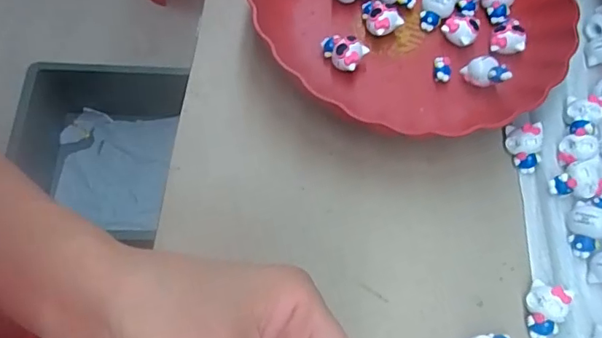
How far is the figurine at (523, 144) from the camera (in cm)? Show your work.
Opposite edges: (527, 122), (527, 174)
Real size ≈ 3.7 cm
Size in the image = 174 - 122 = 52 px
Focal length ≈ 520 px
Distance from the camera = focal length * real size / size in the image = 520 * 3.7 / 52 = 37.0 cm
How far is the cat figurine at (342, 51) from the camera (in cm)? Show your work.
Opposite edges: (323, 40), (356, 68)
Real size ≈ 3.4 cm
Size in the image = sqrt((356 - 323)^2 + (68 - 40)^2) = 43 px
Distance from the camera = focal length * real size / size in the image = 520 * 3.4 / 43 = 41.1 cm
